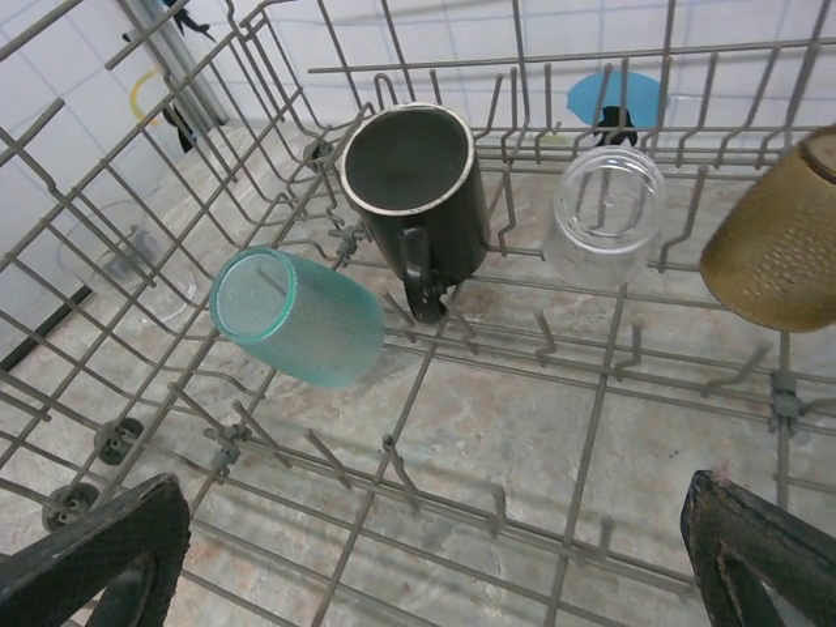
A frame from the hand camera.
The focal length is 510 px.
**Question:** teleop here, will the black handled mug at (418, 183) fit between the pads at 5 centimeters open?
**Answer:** nope

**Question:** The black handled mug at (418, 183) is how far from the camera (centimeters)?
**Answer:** about 28.7 centimeters

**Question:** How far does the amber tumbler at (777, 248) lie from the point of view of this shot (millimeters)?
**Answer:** about 235 millimeters

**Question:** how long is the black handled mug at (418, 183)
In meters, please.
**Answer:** about 0.121 meters

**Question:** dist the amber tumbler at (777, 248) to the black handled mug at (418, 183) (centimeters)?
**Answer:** about 18.1 centimeters

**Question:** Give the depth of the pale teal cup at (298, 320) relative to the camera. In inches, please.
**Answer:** about 10.7 inches

